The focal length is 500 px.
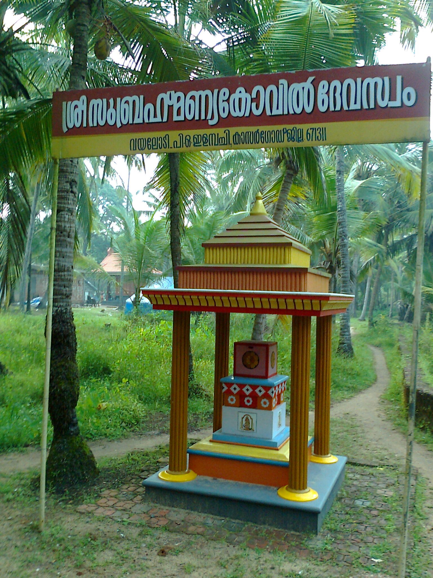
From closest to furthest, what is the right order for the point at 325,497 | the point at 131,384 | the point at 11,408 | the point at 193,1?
the point at 325,497
the point at 193,1
the point at 11,408
the point at 131,384

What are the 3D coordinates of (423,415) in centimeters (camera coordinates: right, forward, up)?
(377, 912, -230)

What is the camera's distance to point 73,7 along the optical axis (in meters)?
6.23

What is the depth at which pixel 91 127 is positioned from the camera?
15.2 feet

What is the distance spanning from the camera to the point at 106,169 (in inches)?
383

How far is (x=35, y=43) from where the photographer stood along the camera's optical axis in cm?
765

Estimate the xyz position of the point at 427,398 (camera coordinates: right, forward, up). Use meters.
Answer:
(3.80, 9.02, -1.97)

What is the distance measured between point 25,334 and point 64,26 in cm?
1044

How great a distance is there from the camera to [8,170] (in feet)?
21.0

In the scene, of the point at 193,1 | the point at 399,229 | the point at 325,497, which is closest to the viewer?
the point at 325,497

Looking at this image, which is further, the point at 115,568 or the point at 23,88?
the point at 23,88

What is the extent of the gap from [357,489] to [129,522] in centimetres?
281

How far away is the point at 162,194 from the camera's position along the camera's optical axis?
10844mm

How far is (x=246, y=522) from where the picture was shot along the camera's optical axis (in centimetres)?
502

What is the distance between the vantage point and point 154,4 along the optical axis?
8.30 m

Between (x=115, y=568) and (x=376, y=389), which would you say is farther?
(x=376, y=389)

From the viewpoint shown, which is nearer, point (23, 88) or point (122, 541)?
point (122, 541)

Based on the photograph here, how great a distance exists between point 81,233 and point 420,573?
2897 centimetres

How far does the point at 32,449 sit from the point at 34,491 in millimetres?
1937

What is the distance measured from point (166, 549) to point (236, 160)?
72.9ft

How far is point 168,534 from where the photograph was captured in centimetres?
475

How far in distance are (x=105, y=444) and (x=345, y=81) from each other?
20.6ft

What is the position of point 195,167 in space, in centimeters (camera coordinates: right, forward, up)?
(-43, 1018, 247)
